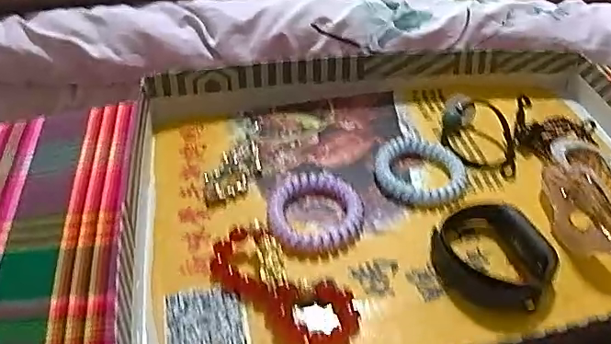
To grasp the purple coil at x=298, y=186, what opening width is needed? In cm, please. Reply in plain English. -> The purple coil at x=298, y=186 has a width of 5.0 centimetres.
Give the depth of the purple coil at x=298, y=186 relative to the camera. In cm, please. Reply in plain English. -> The distance between the lens and the purple coil at x=298, y=186 is 31.1 centimetres.
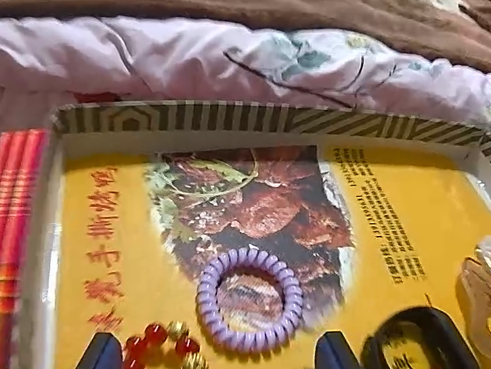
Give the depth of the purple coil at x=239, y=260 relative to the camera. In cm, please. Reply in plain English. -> The distance between the lens and the purple coil at x=239, y=260 is 20.7 centimetres.
